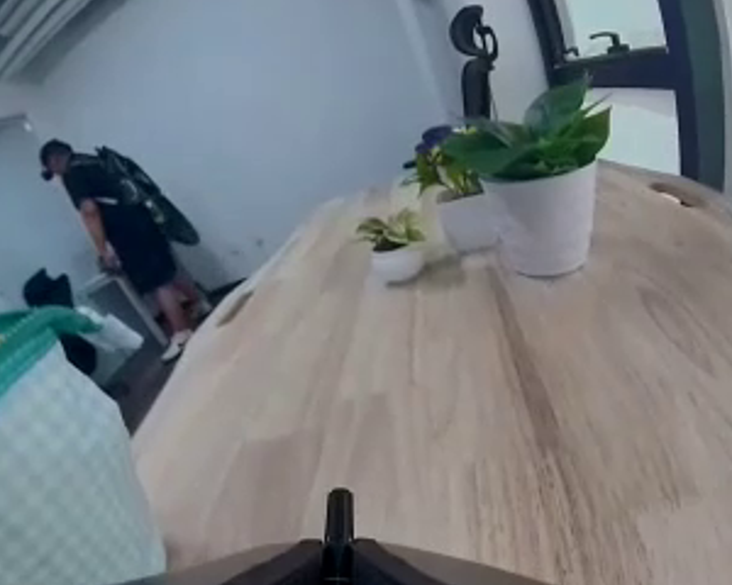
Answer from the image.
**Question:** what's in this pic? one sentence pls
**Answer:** A wrist or gripper camera view of a wooden tabletop with potted plants on it, and a person in dark clothes standing in the background on the left.

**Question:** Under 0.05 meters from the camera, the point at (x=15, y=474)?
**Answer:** no

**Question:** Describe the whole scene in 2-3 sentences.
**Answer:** A light wooden table fills most of the view, with a few leafy plants in white pots toward its far end. On the left there's a pale checkered item with a green top edge, and behind it a person in a cap and dark clothes with a bag on their back is looking down. The walls are plain and light, and there's a dark-framed window or door at the upper right.

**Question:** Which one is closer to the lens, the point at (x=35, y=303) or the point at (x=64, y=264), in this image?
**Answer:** the point at (x=35, y=303)

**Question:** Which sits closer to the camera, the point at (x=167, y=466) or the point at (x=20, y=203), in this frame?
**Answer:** the point at (x=167, y=466)

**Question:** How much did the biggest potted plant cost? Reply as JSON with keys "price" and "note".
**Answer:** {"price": null, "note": "can't tell the price from a photo"}

